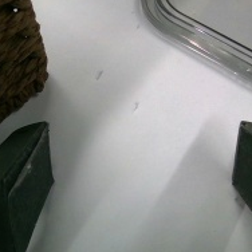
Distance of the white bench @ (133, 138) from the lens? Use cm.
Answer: 11.1cm.
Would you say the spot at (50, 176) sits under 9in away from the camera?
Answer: Yes.
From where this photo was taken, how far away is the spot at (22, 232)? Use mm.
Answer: 65mm.
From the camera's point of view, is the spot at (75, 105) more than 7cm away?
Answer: Yes.
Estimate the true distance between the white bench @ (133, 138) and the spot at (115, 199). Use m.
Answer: 0.024m.
